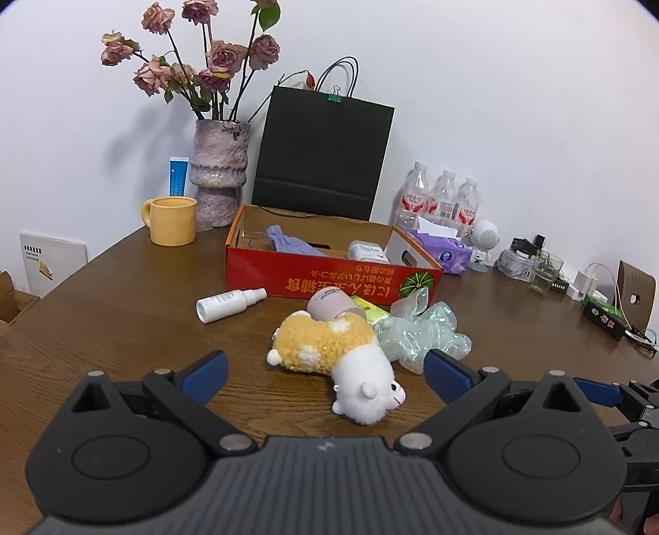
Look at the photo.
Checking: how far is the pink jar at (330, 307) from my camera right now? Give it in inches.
13.6
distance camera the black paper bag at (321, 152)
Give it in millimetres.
594
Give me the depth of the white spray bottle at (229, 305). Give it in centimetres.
35.9
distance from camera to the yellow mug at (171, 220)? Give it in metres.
0.506
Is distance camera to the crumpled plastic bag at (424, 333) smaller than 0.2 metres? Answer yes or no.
no
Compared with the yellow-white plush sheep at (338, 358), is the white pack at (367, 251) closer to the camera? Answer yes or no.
no
